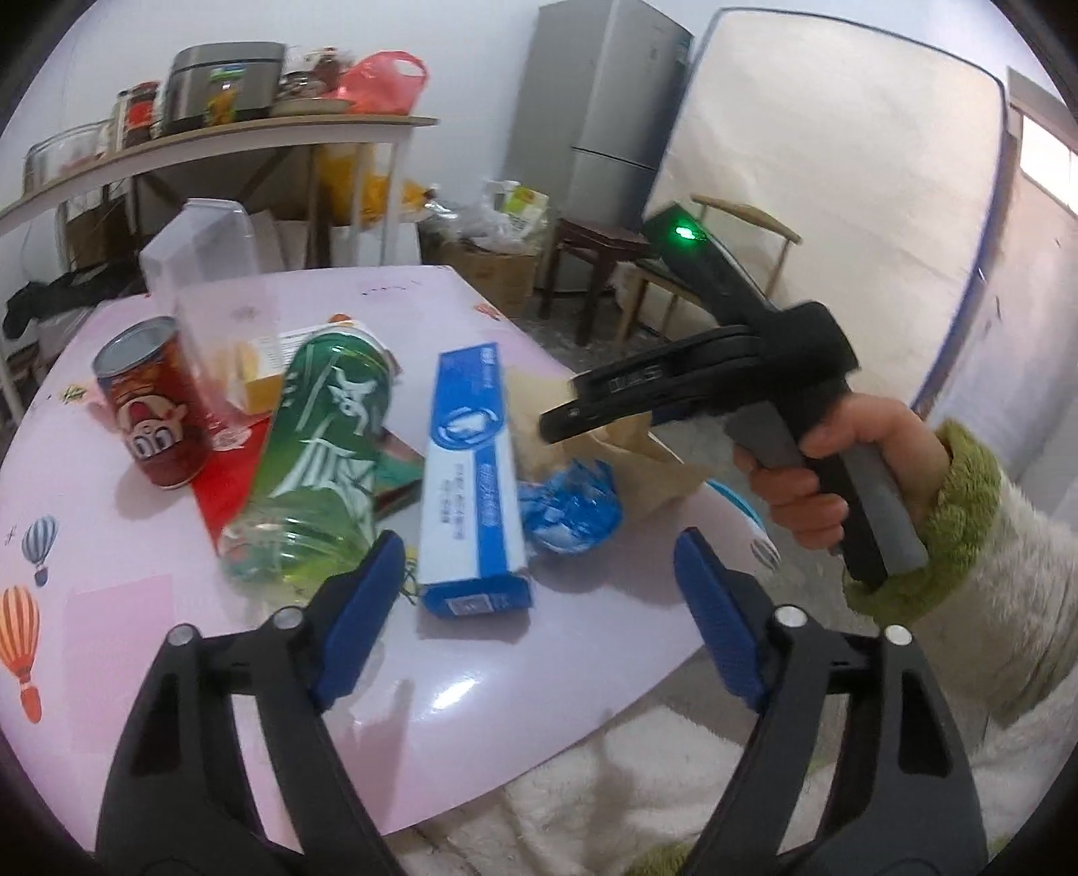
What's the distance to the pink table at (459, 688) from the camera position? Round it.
0.15 m
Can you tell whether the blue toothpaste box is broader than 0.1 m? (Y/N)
N
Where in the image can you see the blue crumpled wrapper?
(569, 505)
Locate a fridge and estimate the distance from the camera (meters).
(606, 121), 1.49 m
